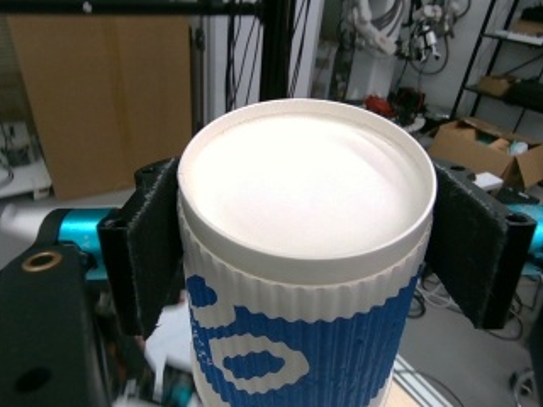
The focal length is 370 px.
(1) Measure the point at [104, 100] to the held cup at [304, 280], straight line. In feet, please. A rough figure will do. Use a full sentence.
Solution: The point at [104, 100] and the held cup at [304, 280] sit about 6 ft from each other.
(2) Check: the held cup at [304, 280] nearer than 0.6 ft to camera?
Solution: yes
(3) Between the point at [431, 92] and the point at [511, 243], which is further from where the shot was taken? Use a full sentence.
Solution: Looking at the point at [511, 243] and the point at [431, 92], the one further back is the point at [431, 92].
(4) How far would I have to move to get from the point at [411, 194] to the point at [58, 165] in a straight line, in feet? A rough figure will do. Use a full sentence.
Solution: The point at [58, 165] lies at a distance from the point at [411, 194] of about 7 ft.
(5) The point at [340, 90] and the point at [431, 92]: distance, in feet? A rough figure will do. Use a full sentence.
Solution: The point at [340, 90] and the point at [431, 92] sit about 3 ft from each other.
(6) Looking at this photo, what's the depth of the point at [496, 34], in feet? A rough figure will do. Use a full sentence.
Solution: The point at [496, 34] lies at roughly 9 ft from the camera.
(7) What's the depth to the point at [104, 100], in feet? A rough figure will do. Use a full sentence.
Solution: In camera coordinates, the point at [104, 100] has a depth of 6 ft.
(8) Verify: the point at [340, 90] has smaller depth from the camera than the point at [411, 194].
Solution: no
